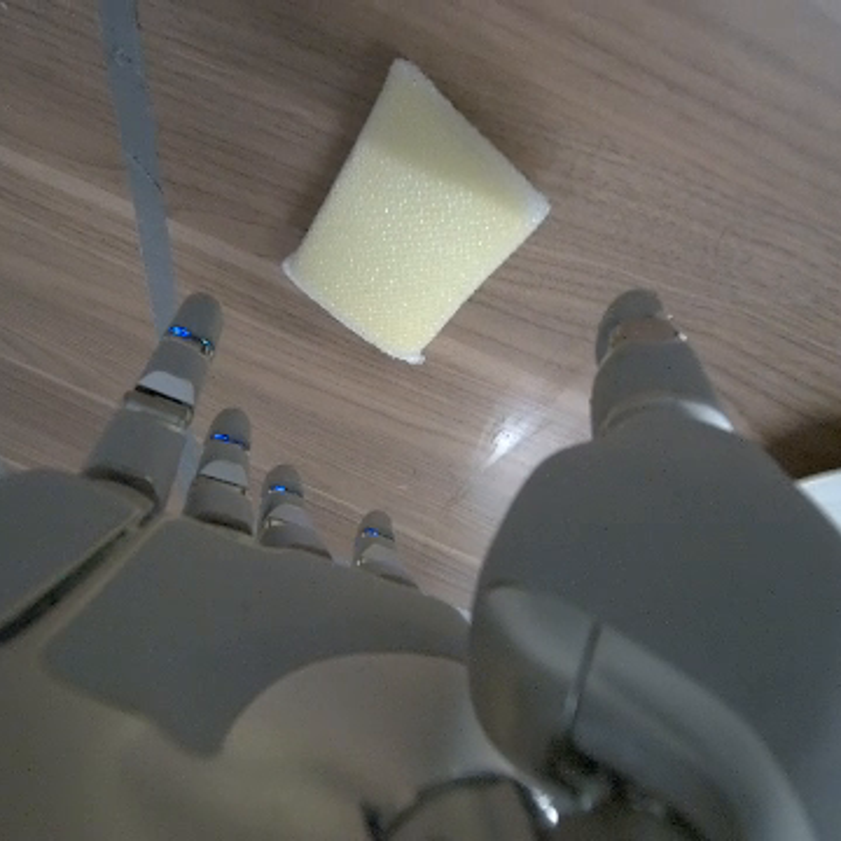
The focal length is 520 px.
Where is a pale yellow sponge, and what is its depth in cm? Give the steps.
Pixel: (433, 209)
Opposite edges: (322, 308), (478, 130)
Size in the image = √((478 - 322)² + (308 - 130)²) = 237 px
True size ≈ 9.8 cm
Depth = focal length × true size / size in the image = 520 × 9.8 / 237 = 21.5 cm
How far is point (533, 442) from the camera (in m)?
0.294
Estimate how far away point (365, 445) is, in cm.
33.7
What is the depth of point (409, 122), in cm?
18.6
